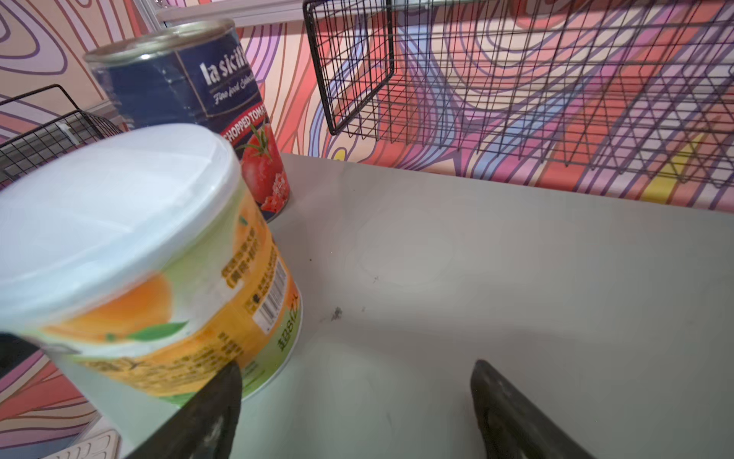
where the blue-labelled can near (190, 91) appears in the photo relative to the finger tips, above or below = Above.
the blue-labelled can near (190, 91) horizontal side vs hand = Left.
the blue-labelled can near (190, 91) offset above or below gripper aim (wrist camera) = Up by 3.4 in.
